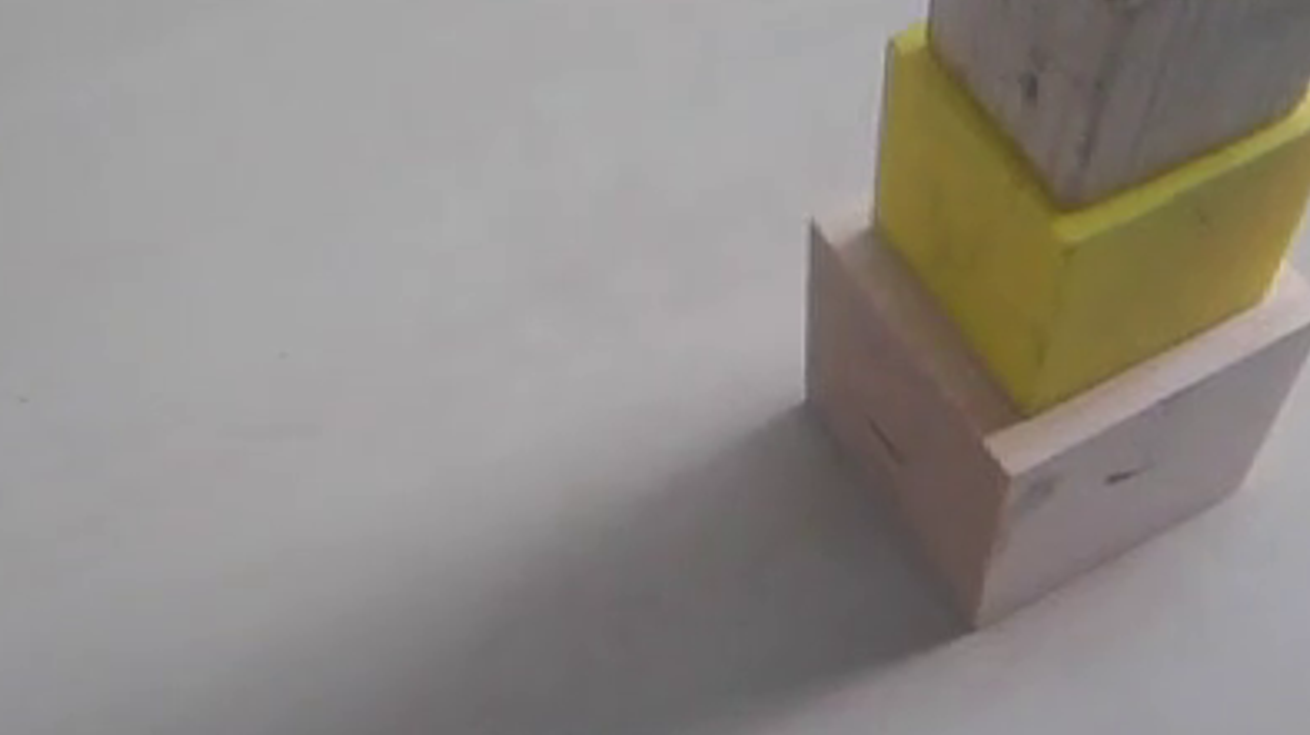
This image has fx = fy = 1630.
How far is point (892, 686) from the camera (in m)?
0.39
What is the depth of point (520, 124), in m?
0.50
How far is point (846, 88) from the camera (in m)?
0.49
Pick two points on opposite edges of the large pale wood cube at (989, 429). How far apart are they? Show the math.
Physical size ≈ 10.4 cm
Edge pixels: (815, 409), (1251, 461)
Size in pixels = √((1251 − 815)² + (461 − 409)²) = 439 px
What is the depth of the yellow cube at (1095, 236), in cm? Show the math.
Physical size ≈ 8.1 cm
Edge pixels: (876, 204), (1277, 264)
Size in pixels = √((1277 − 876)² + (264 − 204)²) = 405 px
Depth = focal length × physical size ÷ size in pixels = 1630 × 8.1 ÷ 405 = 32.6 cm
